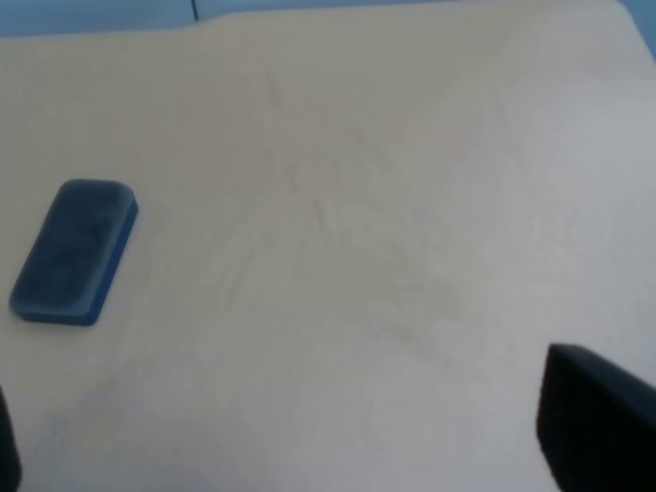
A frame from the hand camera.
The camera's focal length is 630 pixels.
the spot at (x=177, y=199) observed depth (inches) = 18.8
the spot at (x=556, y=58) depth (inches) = 21.0
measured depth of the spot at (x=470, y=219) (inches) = 17.6
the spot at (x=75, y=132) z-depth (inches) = 20.7
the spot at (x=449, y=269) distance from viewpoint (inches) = 16.7
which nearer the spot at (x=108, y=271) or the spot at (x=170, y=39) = spot at (x=108, y=271)
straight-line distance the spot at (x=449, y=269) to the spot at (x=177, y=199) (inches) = 8.3
